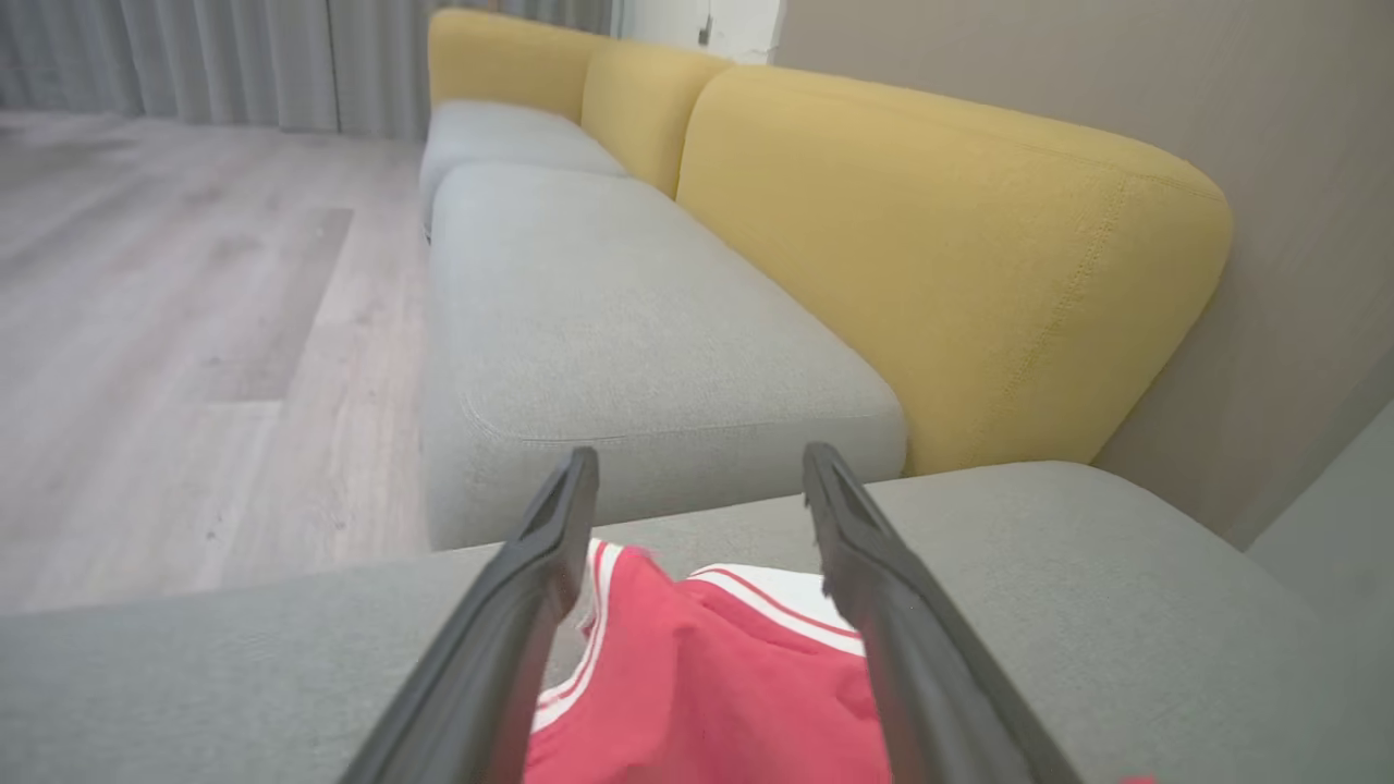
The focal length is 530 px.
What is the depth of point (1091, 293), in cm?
56.3
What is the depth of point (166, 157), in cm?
199.2
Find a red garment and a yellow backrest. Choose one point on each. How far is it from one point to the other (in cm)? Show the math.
Red garment: pixel (713, 693), depth ≈ 18.5 cm
Yellow backrest: pixel (994, 241), depth ≈ 62.3 cm
Difference across the image ≈ 46.1 cm
Depth difference = 62.3 − 18.5 = 43.8 cm
Straight-line distance = √(difference across the image² + depth difference²) = √(46.1² + 43.8²) = 63.6 cm
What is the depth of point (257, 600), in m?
0.282
